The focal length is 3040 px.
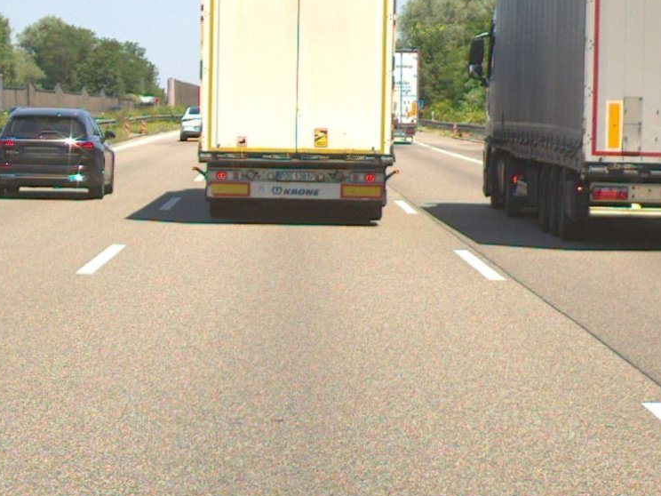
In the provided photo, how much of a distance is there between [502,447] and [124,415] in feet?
7.23

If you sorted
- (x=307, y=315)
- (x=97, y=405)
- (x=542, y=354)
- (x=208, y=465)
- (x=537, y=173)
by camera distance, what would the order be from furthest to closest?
1. (x=537, y=173)
2. (x=307, y=315)
3. (x=542, y=354)
4. (x=97, y=405)
5. (x=208, y=465)

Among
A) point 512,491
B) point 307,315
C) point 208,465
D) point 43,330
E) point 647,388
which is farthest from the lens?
point 307,315

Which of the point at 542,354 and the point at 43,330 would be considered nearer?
the point at 542,354

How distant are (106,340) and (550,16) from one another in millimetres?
22757

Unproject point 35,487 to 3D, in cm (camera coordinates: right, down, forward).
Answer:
(-118, 95, 1222)

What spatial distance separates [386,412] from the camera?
1523 cm

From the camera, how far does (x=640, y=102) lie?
32452 millimetres

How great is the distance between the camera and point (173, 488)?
1216cm

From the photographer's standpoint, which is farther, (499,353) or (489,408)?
(499,353)

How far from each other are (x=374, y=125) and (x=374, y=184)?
2.60 feet

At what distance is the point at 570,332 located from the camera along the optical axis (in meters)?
20.8

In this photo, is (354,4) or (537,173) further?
(537,173)

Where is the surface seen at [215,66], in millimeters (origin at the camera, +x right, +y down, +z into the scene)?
(-1473, -2312, 38867)

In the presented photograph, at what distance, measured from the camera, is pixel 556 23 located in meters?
41.0

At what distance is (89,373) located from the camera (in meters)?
17.4

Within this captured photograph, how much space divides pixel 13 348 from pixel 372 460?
6.05m

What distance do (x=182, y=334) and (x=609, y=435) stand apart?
6.22 m

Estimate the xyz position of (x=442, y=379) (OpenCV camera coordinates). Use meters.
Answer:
(0.64, 0.74, 17.33)

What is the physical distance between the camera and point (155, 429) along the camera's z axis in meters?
14.3

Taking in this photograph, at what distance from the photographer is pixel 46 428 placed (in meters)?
14.4

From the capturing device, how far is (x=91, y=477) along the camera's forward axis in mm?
12492

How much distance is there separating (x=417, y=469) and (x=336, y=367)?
16.1 feet
